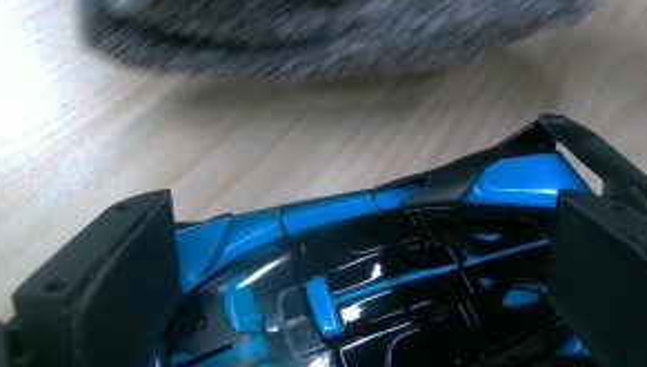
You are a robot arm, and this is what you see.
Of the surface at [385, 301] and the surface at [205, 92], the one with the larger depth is the surface at [205, 92].
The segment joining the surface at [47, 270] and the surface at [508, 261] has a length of 76 millimetres.
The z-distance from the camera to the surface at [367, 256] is 88 millimetres.
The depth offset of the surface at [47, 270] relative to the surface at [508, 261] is -27 millimetres.
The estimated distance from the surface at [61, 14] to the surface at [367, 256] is 166 millimetres.
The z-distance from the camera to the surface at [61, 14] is 184 millimetres.
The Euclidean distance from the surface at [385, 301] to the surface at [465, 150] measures 97 millimetres.
